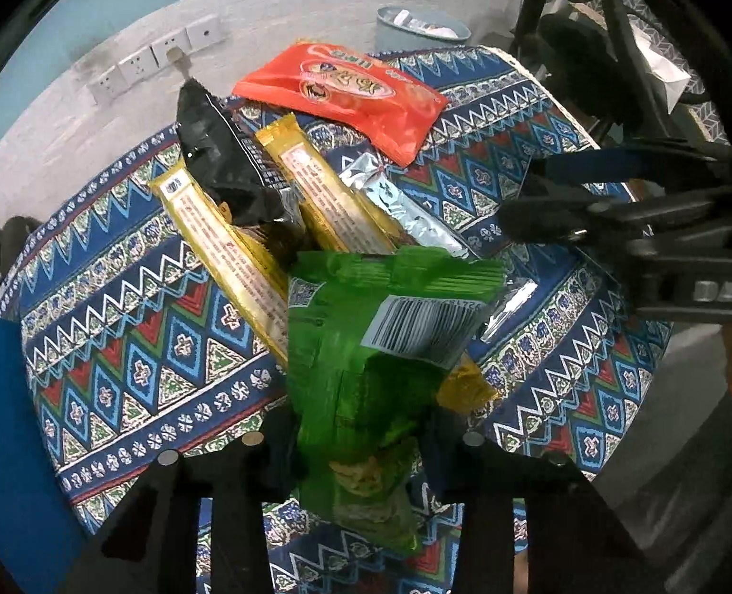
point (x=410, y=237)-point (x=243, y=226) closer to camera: Point (x=243, y=226)
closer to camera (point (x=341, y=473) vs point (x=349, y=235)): Point (x=341, y=473)
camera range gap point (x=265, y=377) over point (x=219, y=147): 2.2 inches
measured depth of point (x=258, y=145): 4.2 inches
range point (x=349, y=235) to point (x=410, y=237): 1.7 inches
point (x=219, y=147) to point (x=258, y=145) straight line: 0.7 inches
